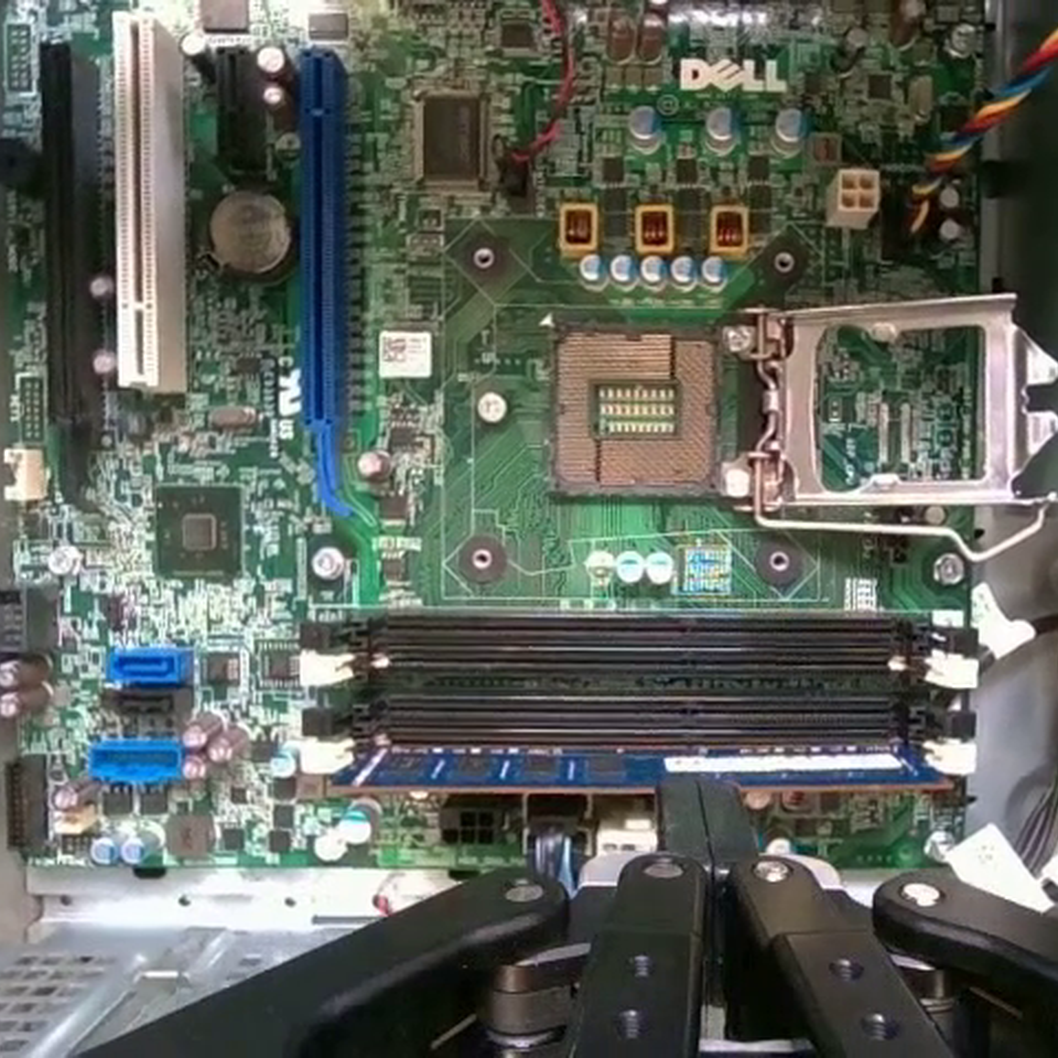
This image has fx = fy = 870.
Tell me the width of the empty processor socket @ [638, 413] in the real world. I need it in inches. Just the number.
Answer: 1.6
Estimate how far from the lens the ram @ [638, 765] is. I need it in inches. Just the number.
Answer: 7.9
